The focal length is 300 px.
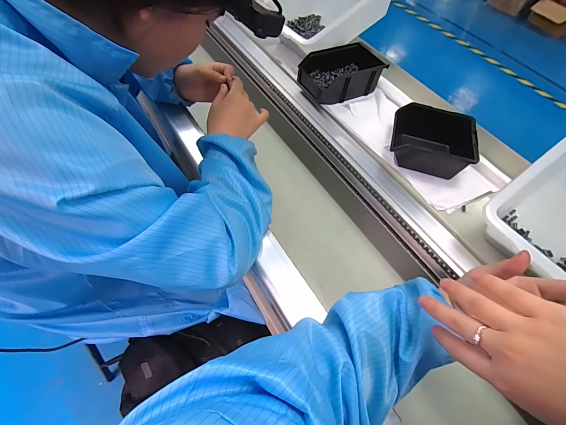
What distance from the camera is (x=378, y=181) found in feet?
1.717

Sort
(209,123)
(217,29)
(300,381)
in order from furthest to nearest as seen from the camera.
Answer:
(217,29), (209,123), (300,381)

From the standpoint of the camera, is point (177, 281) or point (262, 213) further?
point (262, 213)

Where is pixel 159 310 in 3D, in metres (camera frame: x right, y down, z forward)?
(-0.217, 0.172, 0.524)

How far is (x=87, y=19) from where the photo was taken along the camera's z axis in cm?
30.4

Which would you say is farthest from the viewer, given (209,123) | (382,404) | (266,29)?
(209,123)

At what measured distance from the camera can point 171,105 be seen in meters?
0.587

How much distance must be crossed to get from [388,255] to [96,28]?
544 mm

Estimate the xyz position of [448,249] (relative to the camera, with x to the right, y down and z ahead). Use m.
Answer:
(0.252, 0.056, 0.454)

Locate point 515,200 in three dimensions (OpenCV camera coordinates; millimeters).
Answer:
(366, -19, 469)

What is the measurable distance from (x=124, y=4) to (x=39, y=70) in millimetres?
103

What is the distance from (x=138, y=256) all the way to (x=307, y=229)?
365 millimetres

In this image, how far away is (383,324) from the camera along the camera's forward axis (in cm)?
30.4

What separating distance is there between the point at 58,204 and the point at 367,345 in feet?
0.979

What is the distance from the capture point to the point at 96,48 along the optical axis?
0.289 m

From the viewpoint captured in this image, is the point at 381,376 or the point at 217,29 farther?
the point at 217,29

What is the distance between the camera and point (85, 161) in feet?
0.811

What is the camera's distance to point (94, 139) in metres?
0.257

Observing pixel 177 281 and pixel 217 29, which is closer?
pixel 177 281

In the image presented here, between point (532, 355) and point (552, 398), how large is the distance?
0.078 ft

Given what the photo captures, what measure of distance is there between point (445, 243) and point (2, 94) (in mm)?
532

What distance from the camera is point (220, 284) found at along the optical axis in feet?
1.159

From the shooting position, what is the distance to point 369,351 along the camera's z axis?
293mm
